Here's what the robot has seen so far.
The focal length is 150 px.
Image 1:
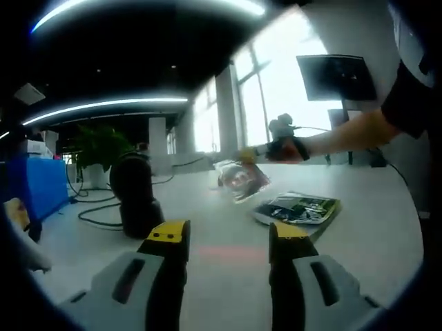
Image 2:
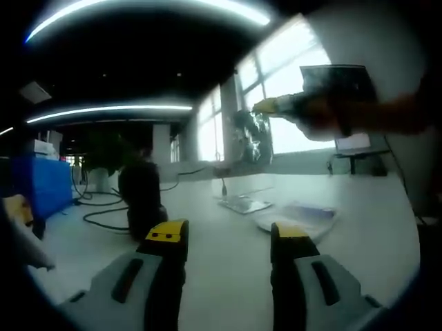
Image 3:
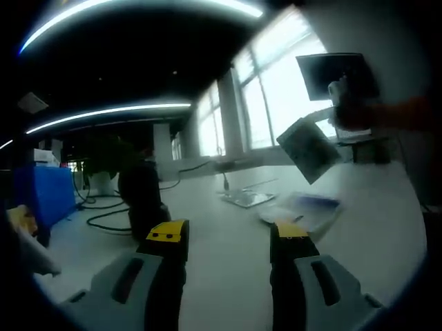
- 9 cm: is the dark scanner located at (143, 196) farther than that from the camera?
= yes
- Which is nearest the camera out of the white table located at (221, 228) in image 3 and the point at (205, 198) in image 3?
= white table located at (221, 228) in image 3
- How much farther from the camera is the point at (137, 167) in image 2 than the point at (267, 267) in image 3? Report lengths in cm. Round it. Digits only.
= 8
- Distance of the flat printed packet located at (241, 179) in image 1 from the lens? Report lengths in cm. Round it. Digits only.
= 42
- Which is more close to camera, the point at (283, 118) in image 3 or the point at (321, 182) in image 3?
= point at (321, 182) in image 3
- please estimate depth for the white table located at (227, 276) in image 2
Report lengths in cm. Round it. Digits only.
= 13
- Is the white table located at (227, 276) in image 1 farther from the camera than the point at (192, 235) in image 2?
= no
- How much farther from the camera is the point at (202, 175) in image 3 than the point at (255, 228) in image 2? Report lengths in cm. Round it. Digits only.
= 93
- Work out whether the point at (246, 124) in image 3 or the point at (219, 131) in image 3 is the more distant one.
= point at (219, 131) in image 3
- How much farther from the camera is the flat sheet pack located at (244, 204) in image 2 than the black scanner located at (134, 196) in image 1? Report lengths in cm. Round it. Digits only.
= 23
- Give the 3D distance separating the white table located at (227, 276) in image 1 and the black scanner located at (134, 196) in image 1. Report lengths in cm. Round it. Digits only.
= 20
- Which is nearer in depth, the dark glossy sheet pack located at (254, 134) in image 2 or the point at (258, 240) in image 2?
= point at (258, 240) in image 2
